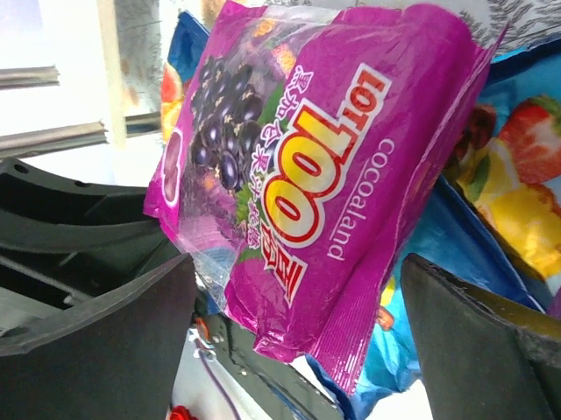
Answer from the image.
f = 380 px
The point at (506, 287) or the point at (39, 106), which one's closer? point at (506, 287)
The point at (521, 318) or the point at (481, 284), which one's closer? point at (521, 318)
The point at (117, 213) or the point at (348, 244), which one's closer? point at (348, 244)
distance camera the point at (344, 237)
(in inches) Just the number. 4.6
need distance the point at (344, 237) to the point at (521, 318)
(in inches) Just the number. 2.1
